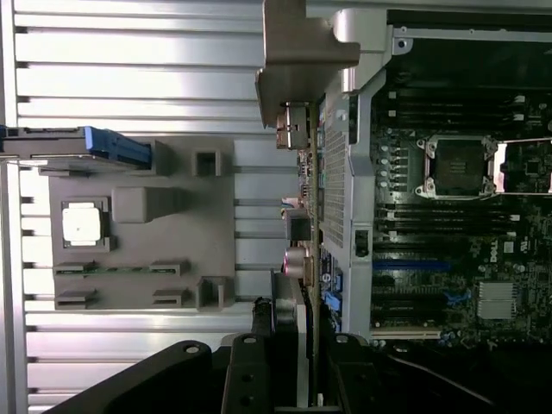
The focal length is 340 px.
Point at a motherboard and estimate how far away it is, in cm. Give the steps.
Location: (461, 157)
Edge pixels: (458, 345), (460, 90)
Span in the image = sqrt((460 - 458)**2 + (345 - 90)**2) = 255 px
Physical span ~ 30.6 cm
Depth = focal length * physical span / span in the image = 340 * 30.6 / 255 = 40.8 cm
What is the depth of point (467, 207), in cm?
40.0
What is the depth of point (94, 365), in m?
0.42
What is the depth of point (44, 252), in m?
0.41
